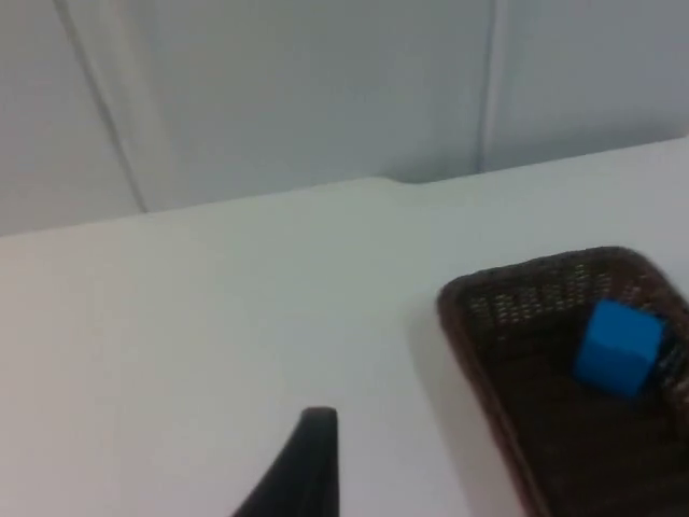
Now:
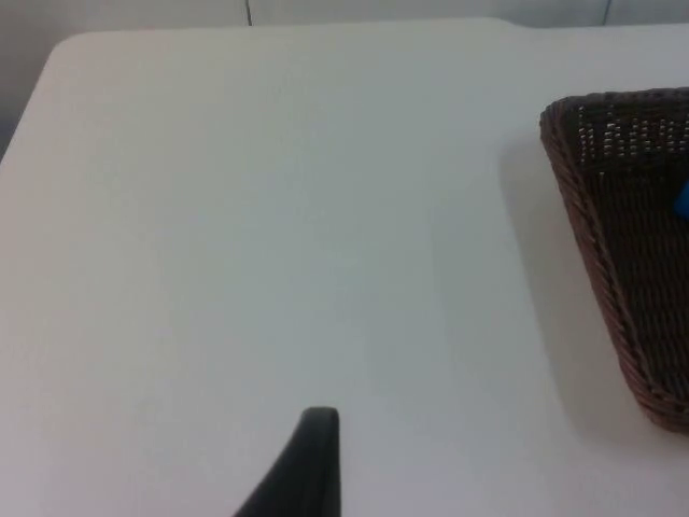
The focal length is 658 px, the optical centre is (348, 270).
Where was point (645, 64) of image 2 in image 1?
[524, 210]
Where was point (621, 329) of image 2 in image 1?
out of view
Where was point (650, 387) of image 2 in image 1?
out of view
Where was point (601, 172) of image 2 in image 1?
[501, 338]
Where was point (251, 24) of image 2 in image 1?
[145, 211]
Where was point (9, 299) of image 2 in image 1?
out of view
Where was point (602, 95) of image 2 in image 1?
[488, 272]
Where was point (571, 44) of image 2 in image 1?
[454, 197]
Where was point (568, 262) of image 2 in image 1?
[485, 445]
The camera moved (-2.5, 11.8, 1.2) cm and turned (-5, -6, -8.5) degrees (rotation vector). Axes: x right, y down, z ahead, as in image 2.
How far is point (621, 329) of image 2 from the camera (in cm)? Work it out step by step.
Match in image 1: out of view, so can't triangulate
Estimated depth ≈ 40.7 cm
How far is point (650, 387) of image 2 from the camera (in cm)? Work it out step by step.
Match in image 1: out of view, so can't triangulate
Estimated depth ≈ 38.1 cm
